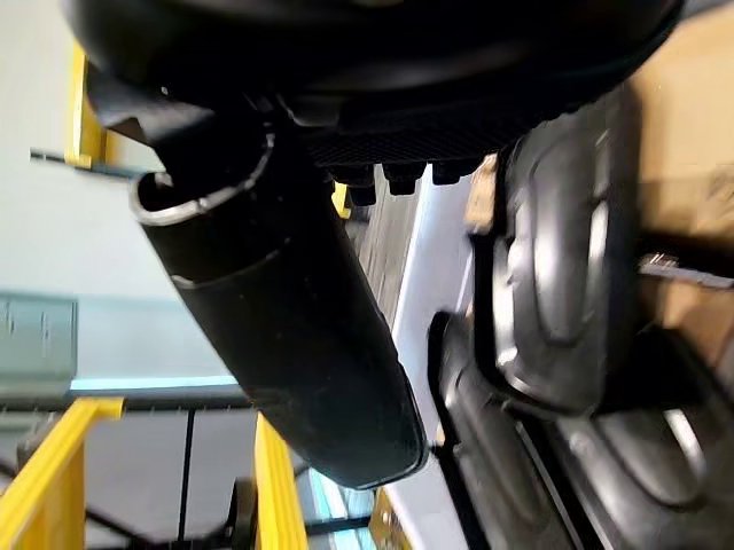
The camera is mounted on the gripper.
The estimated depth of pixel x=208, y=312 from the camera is 6.4 centimeters.
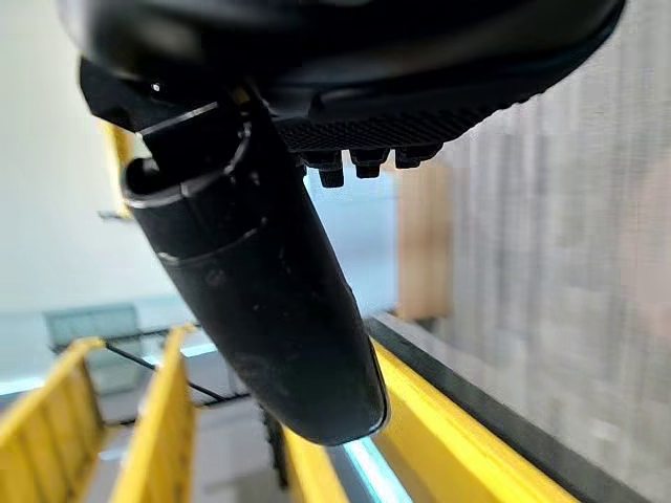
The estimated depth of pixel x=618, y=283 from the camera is 60.0 centimeters.
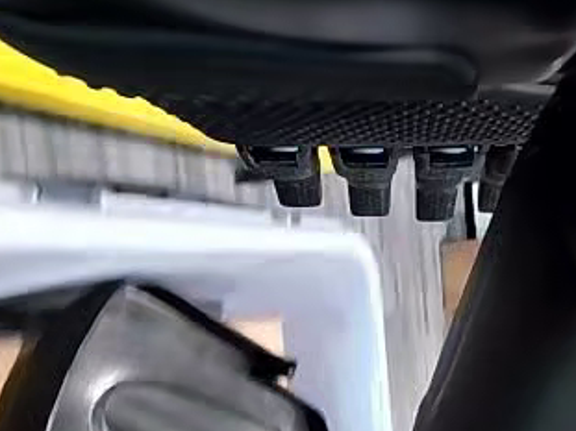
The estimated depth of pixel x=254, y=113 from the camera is 9.1 centimeters.
